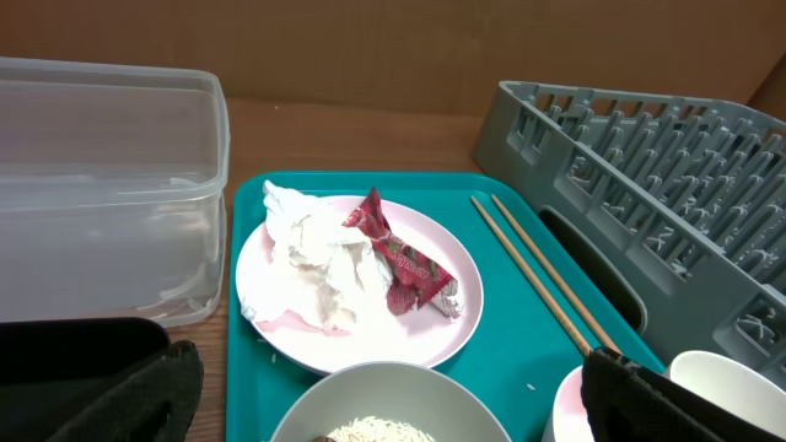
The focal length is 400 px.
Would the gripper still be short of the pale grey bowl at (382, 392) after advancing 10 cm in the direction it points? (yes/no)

no

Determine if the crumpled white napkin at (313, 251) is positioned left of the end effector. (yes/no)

yes

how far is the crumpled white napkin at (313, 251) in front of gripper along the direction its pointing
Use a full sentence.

Projected onto the approach axis, the distance from the fingertips to the crumpled white napkin at (313, 251) comes to 18.6 cm.

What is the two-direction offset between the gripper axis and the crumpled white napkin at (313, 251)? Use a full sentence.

Move the gripper 5.9 cm to the left and 7.7 cm down.

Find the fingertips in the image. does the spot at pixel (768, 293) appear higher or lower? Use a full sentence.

The spot at pixel (768, 293) is higher in the image.

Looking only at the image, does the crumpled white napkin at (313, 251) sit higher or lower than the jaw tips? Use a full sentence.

In the image, the crumpled white napkin at (313, 251) appears higher than the jaw tips.

